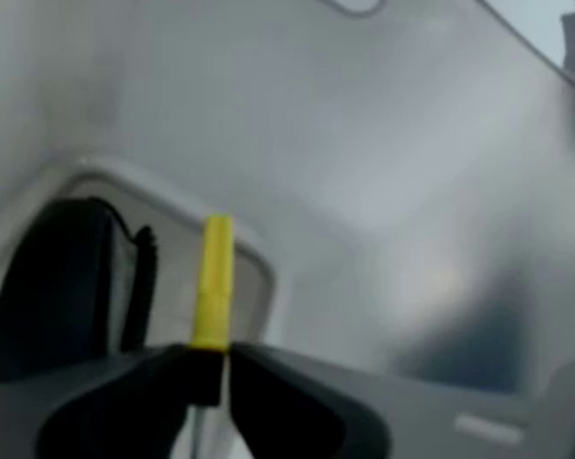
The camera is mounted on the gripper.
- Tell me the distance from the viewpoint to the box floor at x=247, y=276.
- About 8.9 in
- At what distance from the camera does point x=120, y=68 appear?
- About 5.1 in
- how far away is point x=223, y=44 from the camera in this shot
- About 4.9 in
